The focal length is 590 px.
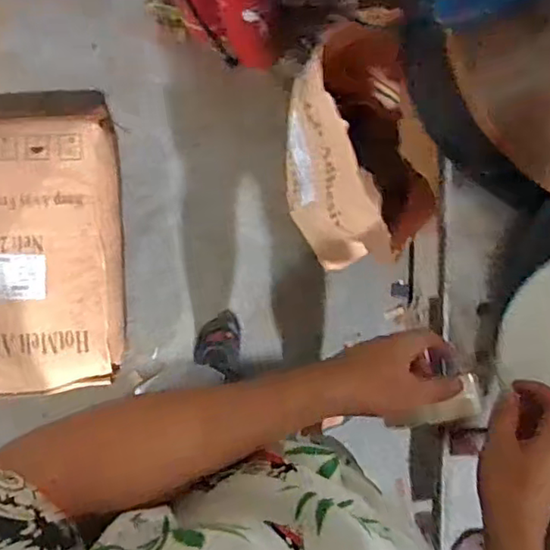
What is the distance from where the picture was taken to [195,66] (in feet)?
4.842

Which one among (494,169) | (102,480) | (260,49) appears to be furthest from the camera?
(260,49)

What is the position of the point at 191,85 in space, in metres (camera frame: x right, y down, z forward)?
(-0.190, -0.445, 1.478)

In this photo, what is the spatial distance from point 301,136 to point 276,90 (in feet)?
1.075

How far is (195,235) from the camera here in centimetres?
152.1

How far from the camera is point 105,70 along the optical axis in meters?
1.555

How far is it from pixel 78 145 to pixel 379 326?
84.2cm

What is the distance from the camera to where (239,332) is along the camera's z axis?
59.21 inches

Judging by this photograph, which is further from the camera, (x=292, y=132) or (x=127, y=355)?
(x=127, y=355)

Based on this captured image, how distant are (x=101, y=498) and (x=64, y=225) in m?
1.132

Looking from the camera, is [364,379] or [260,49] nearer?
[364,379]

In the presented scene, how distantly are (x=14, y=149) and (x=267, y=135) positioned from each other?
0.568 metres

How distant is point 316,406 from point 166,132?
1.139m

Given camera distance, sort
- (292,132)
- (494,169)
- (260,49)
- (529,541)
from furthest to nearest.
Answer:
(260,49), (292,132), (494,169), (529,541)

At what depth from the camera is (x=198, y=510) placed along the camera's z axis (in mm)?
426

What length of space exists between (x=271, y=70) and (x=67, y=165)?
20.34 inches

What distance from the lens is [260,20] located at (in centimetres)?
130.0

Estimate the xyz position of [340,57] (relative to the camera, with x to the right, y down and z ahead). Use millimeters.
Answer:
(125, -399, 1117)

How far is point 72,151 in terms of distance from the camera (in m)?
1.457

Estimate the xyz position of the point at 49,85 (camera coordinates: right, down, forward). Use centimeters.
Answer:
(-54.9, -46.3, 159.2)

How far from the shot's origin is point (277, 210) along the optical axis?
1.476 metres

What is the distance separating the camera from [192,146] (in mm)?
1497

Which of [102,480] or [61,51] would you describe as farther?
[61,51]
